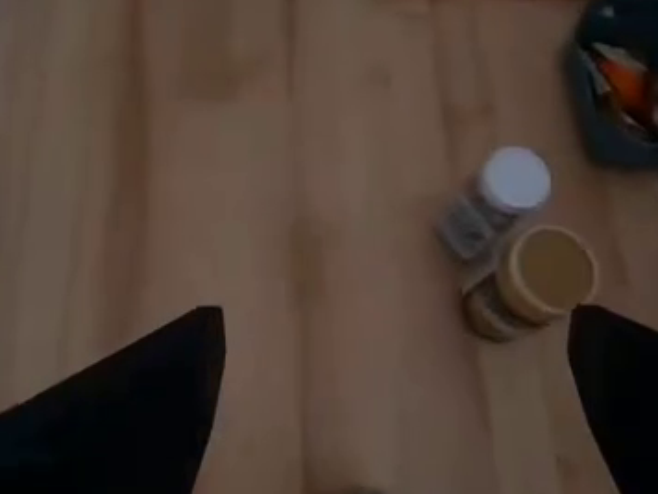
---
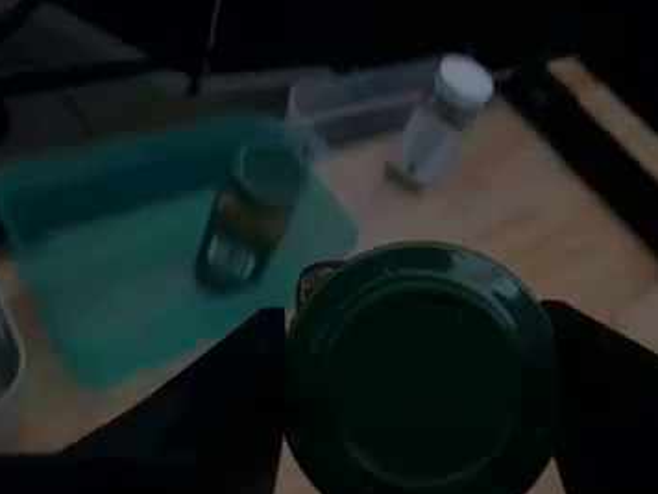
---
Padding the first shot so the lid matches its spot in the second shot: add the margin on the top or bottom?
Bottom
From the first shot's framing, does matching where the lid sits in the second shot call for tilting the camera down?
Yes
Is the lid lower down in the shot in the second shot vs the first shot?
No
